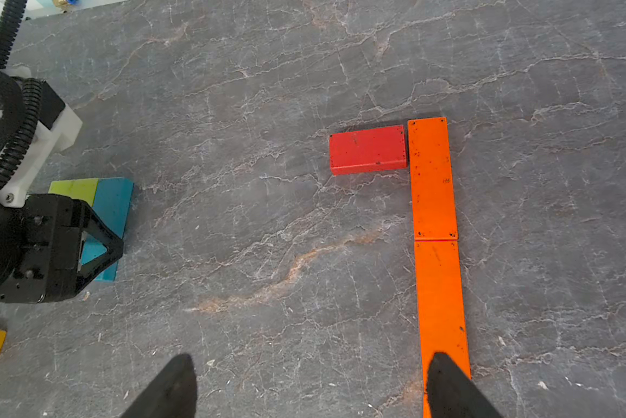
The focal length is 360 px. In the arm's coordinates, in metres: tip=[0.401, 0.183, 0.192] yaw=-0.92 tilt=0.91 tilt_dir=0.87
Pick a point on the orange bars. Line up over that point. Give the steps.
Orange bars: at (431, 175)
Spot straight below the gripper: (383, 364)
Gap right in the image ≈ 0.045 m
Gap up in the image ≈ 0.119 m
Image right, in the arm's axes = (cos(yaw), sin(yaw)) = (cos(-0.92), sin(-0.92)) = (0.606, -0.796)
Image up, in the arm's axes = (-sin(yaw), cos(yaw)) = (0.796, 0.606)
Move = gap right × image right + gap up × image up = 0.045 × (0.606, -0.796) + 0.119 × (0.796, 0.606) = (0.122, 0.036) m
Goal = tip + move = (0.401, 0.183) + (0.122, 0.036) = (0.523, 0.219) m
Length of the move = √(0.122² + 0.036²) = 0.127 m
Lined up before moving (within 0.02 m)? 0.127 ≥ 0.02, so no
